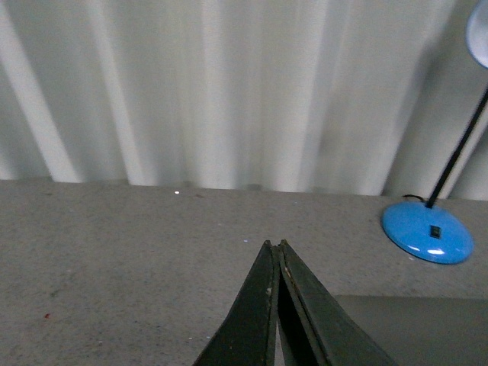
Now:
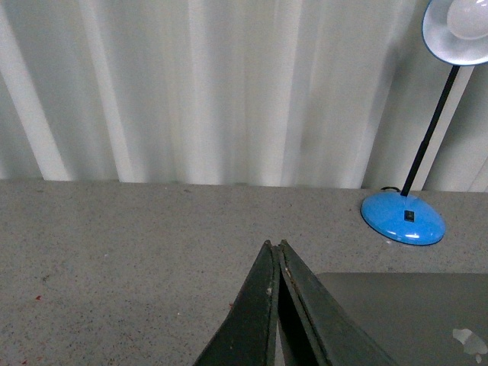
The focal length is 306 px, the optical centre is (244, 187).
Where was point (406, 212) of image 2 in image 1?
[432, 227]
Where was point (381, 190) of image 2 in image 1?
[403, 198]
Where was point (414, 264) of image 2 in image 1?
[439, 286]
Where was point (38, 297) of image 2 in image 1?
[47, 316]
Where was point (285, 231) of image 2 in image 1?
[301, 244]
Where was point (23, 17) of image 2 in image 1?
[25, 14]
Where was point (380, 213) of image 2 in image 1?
[403, 227]
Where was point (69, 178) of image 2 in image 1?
[78, 179]
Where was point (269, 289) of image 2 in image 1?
on the gripper
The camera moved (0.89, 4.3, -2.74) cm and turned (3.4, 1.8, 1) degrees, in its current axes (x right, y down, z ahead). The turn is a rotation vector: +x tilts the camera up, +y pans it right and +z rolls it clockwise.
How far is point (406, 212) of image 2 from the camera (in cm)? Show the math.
In image 1: (432, 227)
Lens distortion: small
With the camera's turn undone = (432, 227) rotated by (-3.4, -1.8, -1) degrees = (421, 242)
Disparity in y = 242 - 212 = 30 px
Pixels from centre = 242 - 187 = 55 px
Depth = (focal length * move down - pixels from centre * move ahead) / disparity = (306 * 4.3 - 55 * (-2.74)) / 30 = (1315.8 - (-150.7)) / 30 = 1466.5 / 30 = 48.9 cm
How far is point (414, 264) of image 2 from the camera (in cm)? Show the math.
In image 1: (439, 286)
Lens distortion: small
With the camera's turn undone = (439, 286) rotated by (-3.4, -1.8, -1) degrees = (431, 301)
Disparity in y = 301 - 264 = 37 px
Pixels from centre = 301 - 187 = 114 px
Depth = (focal length * move down - pixels from centre * move ahead) / disparity = (306 * 4.3 - 114 * (-2.74)) / 37 = (1315.8 - (-312.36)) / 37 = 1628.16 / 37 = 44.0 cm
